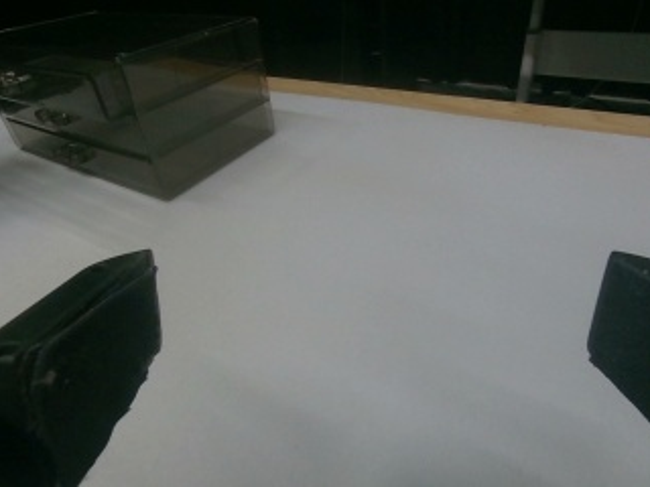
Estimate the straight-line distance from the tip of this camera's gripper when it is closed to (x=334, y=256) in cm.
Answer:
15.5

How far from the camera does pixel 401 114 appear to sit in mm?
428

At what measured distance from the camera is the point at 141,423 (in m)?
0.190

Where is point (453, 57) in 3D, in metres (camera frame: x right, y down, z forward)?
(0.552, -0.794, 1.875)

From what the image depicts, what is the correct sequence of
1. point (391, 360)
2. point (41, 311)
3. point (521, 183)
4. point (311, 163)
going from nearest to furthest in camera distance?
1. point (41, 311)
2. point (391, 360)
3. point (521, 183)
4. point (311, 163)

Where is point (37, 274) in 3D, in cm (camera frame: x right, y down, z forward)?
(-18.2, 2.0, 28.0)

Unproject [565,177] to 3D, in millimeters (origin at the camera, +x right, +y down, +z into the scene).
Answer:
(171, -47, 312)

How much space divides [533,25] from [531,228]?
1.524 metres

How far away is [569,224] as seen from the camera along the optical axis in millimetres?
270

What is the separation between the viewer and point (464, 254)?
257 millimetres

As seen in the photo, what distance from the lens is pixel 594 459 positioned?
0.161 m

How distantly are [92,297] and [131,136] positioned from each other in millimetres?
275

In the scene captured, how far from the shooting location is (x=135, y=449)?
0.181 m

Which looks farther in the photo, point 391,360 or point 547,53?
point 547,53

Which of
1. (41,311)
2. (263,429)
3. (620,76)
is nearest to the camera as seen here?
(41,311)

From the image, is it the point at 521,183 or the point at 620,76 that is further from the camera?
the point at 620,76

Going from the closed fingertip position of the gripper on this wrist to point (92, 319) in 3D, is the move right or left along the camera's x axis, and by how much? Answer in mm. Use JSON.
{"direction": "left", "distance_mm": 46}

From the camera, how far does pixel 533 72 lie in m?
1.574

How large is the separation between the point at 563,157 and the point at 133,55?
0.313 m

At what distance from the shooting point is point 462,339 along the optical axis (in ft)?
0.686

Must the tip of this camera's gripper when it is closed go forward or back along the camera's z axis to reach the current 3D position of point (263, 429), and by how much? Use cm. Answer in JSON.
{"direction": "forward", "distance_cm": 7.1}

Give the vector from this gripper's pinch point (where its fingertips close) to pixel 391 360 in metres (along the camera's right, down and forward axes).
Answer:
(0.021, 0.048, 0.092)

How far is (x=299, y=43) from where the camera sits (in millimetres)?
1560

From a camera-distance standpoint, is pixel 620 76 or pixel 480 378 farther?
pixel 620 76

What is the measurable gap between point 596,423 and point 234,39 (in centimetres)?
33.6

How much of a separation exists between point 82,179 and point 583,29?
1.672 m

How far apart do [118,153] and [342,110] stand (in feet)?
0.714
